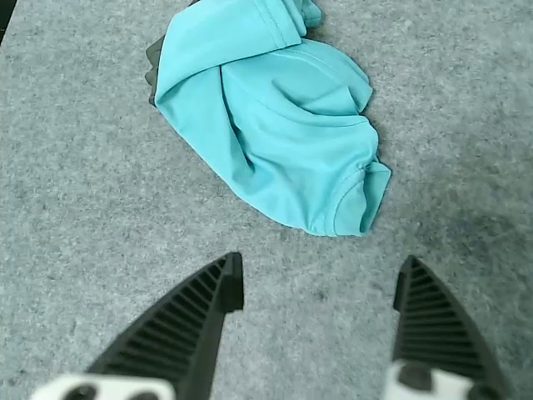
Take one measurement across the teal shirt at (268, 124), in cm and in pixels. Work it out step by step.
Real span ≈ 13.6 cm
Edges: (217, 173), (344, 54)
Span in the image = sqrt((344 - 217)^2 + (173 - 54)^2) = 174 px
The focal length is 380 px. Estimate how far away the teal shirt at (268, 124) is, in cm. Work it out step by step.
Distance = focal length * real span / span in the image = 380 * 13.6 / 174 = 29.7 cm
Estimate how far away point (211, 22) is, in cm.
28.8
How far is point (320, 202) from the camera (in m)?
0.27
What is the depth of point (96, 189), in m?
0.35
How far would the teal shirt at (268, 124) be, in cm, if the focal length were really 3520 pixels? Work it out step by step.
Distance = focal length * real span / span in the image = 3520 * 13.6 / 174 = 275.1 cm
